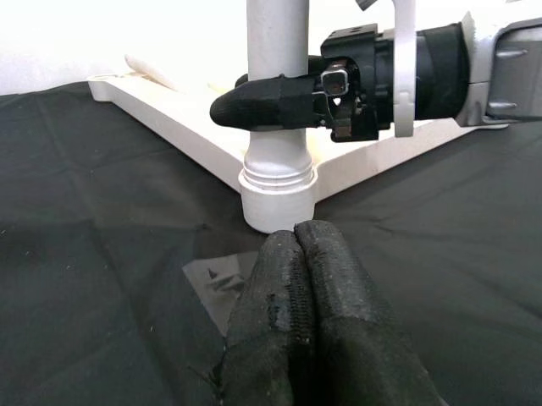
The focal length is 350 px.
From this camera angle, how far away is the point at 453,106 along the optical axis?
0.564 feet

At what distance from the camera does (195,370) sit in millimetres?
161

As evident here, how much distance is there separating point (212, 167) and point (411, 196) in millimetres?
175

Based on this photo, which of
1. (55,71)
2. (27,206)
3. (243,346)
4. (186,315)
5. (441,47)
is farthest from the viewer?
(55,71)

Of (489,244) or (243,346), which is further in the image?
(489,244)

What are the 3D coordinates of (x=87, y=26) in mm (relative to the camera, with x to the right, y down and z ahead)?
(-343, -328, 630)

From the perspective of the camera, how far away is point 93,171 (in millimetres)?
345

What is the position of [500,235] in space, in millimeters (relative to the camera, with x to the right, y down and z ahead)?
(160, 22, 242)

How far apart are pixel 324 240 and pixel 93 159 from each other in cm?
35.9

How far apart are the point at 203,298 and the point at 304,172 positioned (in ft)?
0.348

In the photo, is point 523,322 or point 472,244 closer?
point 523,322

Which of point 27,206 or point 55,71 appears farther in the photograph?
point 55,71

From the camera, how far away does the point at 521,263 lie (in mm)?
218

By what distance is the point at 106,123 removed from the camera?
0.469 meters

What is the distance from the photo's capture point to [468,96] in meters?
0.166

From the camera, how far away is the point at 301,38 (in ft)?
0.627

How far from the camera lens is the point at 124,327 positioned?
0.182 meters

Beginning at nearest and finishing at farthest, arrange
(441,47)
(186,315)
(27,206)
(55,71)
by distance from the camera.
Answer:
(441,47) < (186,315) < (27,206) < (55,71)

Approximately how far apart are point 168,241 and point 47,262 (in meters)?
0.079

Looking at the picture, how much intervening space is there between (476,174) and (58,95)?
0.656m

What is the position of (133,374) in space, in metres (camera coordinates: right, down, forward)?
(-0.065, 0.079, 0.160)

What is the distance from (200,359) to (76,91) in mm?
619

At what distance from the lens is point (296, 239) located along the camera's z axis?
9.0 cm
